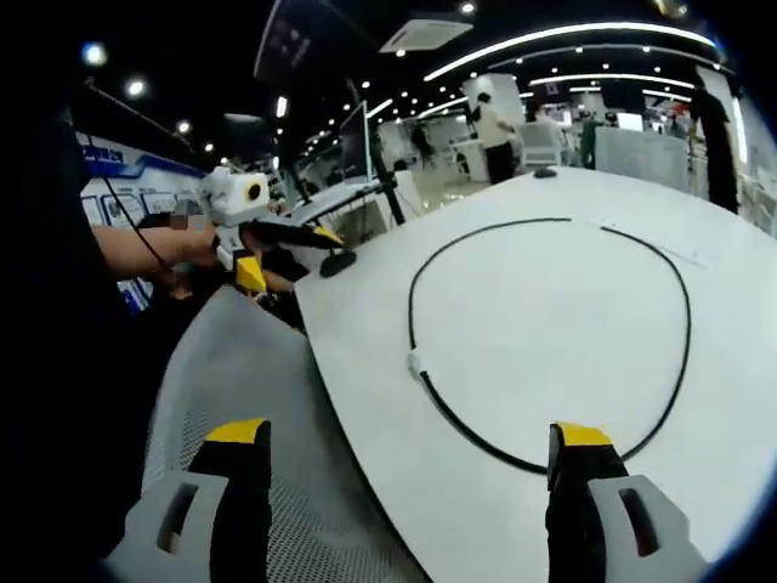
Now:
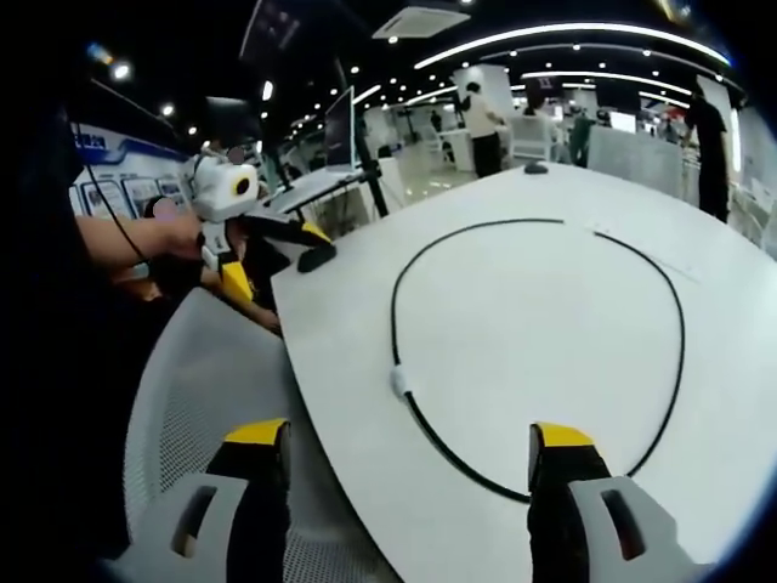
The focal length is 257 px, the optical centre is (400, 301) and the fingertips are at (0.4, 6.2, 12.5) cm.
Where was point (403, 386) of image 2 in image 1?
[418, 366]
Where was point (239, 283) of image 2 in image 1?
[254, 276]
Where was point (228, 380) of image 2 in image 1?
[255, 373]
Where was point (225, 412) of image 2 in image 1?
[251, 401]
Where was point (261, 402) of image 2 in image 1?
[286, 397]
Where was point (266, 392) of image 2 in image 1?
[290, 387]
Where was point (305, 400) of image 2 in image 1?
[329, 394]
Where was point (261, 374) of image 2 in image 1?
[286, 370]
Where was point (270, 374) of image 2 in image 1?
[294, 370]
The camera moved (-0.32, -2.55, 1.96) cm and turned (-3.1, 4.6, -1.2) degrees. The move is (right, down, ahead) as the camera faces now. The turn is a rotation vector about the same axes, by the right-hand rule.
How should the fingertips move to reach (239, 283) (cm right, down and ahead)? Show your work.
Same point in image 1: (254, 276)
Lens distortion: noticeable, but triangulation still works here
Corrected for the turn = (254, 276) rotated by (3.1, -4.6, 1.2) degrees = (225, 257)
Shift in y = 257 - 283 = -26 px
Pixels from centre = 257 - 301 = -44 px
Depth = (focal length × move down - pixels from centre × move ahead) / shift = (257 × (-2.55) - (-44) × 1.96) / (-26) = (-655.35 - (-86.24)) / (-26) = -569.11 / (-26) = 21.9 cm
Right of the camera ≈ -16.0 cm
Down from the camera ≈ -1.8 cm
Offset = (right, down, depth) - fingertips = (-16.0, -1.8, 21.9) - (0.4, 6.2, 12.5) = (-16.4, -8.0, 9.4) cm
Would the fingertips close on that exact spot? no
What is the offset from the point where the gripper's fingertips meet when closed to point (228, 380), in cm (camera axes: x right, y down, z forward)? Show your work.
Same point in image 1: (255, 373)
Lens distortion: too large to triangulate
Depth ≈ 23.7 cm
Right of the camera ≈ -19.7 cm
Down from the camera ≈ 9.0 cm
Offset = (right, down, depth) - fingertips = (-19.7, 9.0, 23.7) - (0.4, 6.2, 12.5) = (-20.1, 2.8, 11.2) cm
Would the fingertips close on that exact spot? no
